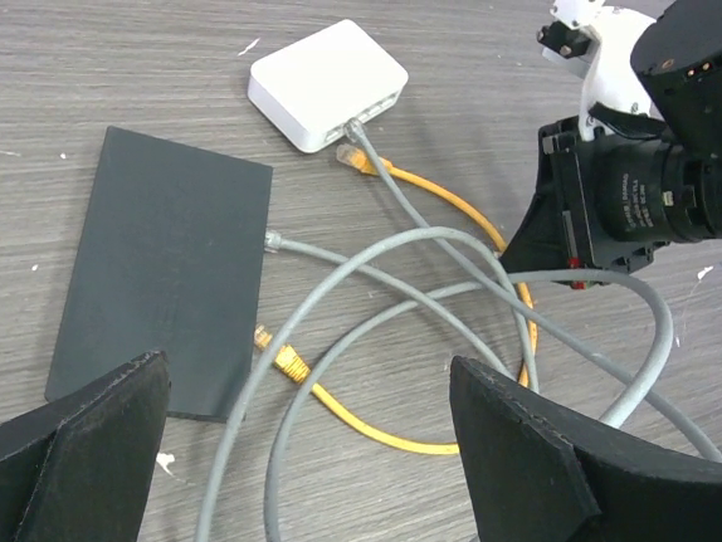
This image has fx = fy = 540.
Operator: With the gripper opened to 12 cm, will the small white box fit between the fingers? Yes or no?
Robot: Yes.
Operator: Camera distance of the small white box?
Robot: 37.8 cm.
Operator: How far away does the yellow plug seen at (351, 157) sit from the point where this was shot?
Robot: 38.9 cm.
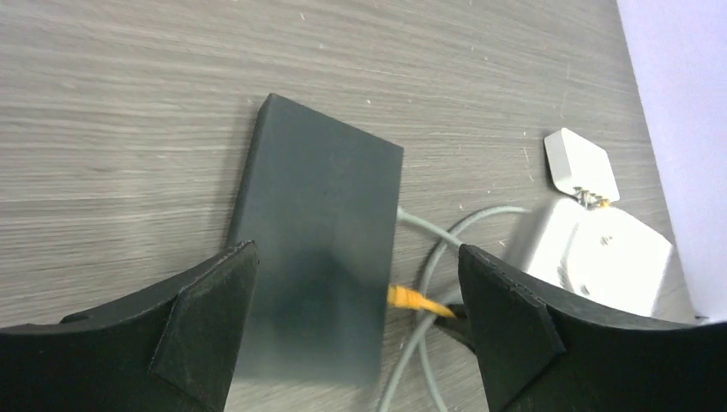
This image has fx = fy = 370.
Operator: Camera distance of the dark block seen at (314, 214)?
Robot: 21.1 cm.
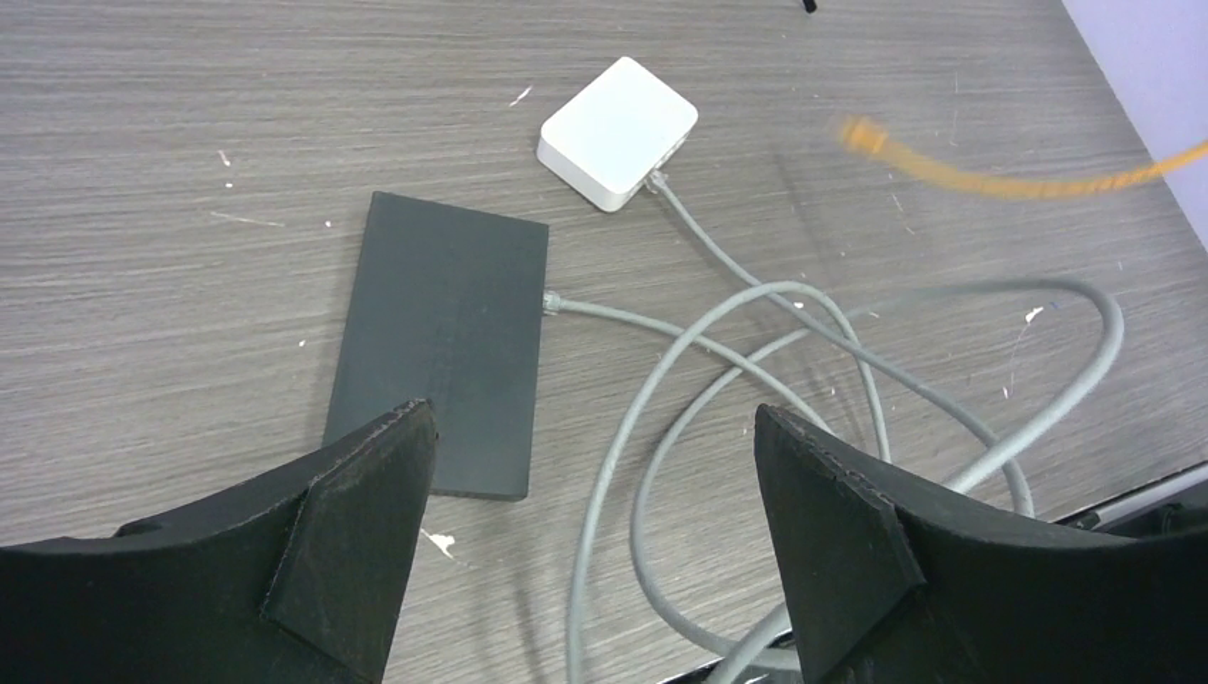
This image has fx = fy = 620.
Operator: Camera distance of the small white box?
Robot: 40.6 cm.
